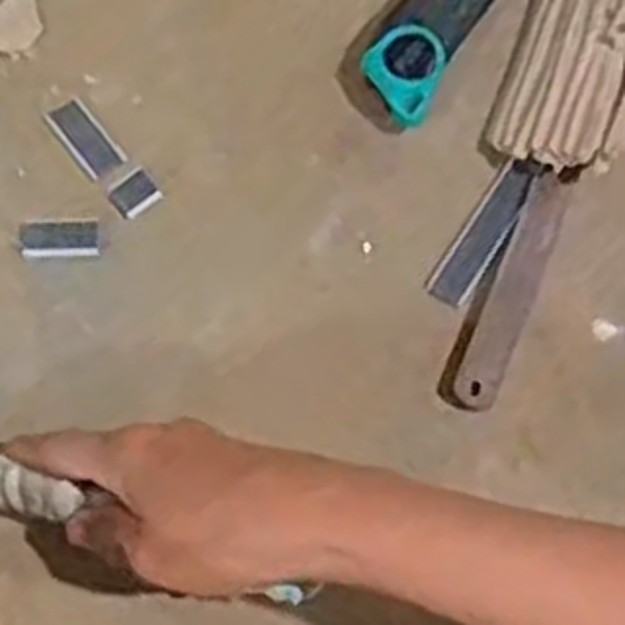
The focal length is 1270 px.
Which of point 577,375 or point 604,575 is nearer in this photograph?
point 604,575

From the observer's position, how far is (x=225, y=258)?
0.585m

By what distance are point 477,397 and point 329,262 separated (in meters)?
0.093

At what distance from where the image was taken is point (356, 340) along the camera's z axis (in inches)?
22.28

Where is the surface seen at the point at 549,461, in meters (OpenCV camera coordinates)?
(0.102, 0.064, 0.540)

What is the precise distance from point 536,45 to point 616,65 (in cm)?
3.9

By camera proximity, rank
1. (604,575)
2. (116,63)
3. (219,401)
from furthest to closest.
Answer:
(116,63) → (219,401) → (604,575)

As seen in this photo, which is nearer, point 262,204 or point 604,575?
point 604,575

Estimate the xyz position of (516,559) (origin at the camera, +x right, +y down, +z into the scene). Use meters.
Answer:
(0.067, 0.081, 0.411)

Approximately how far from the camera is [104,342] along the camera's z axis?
564 mm

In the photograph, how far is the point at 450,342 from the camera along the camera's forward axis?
561 millimetres

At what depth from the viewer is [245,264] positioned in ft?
1.914

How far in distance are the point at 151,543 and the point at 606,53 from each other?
0.322 metres

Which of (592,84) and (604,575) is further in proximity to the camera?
(592,84)

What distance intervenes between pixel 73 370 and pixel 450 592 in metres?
0.217

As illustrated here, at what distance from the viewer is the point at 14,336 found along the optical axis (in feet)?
1.844

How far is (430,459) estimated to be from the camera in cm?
54.0

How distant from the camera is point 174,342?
56.6 centimetres

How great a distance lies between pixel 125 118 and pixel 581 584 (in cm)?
32.5

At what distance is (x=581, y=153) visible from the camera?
0.579 m

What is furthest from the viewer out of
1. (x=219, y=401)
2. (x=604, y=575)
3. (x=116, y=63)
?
(x=116, y=63)

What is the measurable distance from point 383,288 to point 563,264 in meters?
0.082

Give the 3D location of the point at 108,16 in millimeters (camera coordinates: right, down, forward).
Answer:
(-99, -142, 636)
